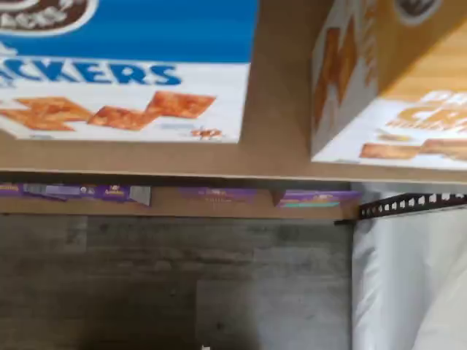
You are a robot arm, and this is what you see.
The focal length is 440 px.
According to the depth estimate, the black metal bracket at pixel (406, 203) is 0.692 metres from the camera.
